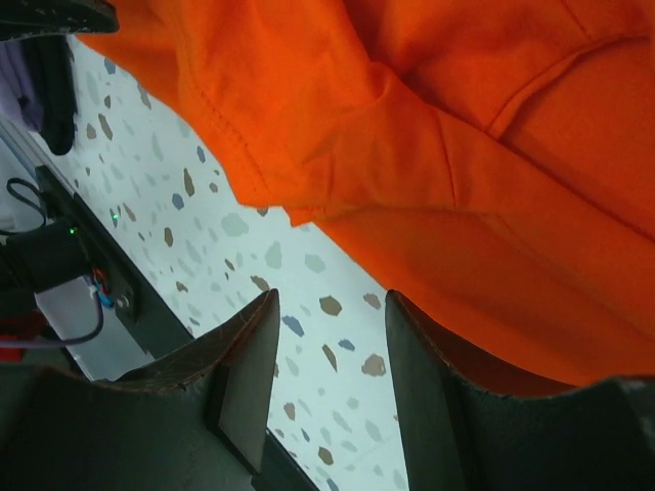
How much extra distance from the camera does the spot at pixel <211, 229> have compared with the spot at pixel <602, 74>? Use inches. Answer in JSON.
Answer: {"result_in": 6.5}
Let me know the depth of the spot at pixel <616, 293>. Use inches. Answer in JSON.
Answer: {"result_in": 4.7}
Tell which is farther away: the spot at pixel <363, 159> or the spot at pixel <116, 338>. Answer in JSON.
Answer: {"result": "spot at pixel <116, 338>"}
How much distance separates the camera from the spot at pixel <537, 159>? Use inches. Answer in JSON.
Answer: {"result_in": 4.6}
Can you estimate how far the spot at pixel <211, 229> is from the spot at pixel <537, 159>? Use inches. Answer in JSON.
Answer: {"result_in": 8.1}
need distance the spot at pixel <616, 293> to the spot at pixel <602, 74>
Use inches. Answer in JSON.
Answer: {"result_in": 2.4}
How far is the spot at pixel <384, 45> from where the picture was taken? Use inches. Answer in JSON.
Answer: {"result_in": 4.8}
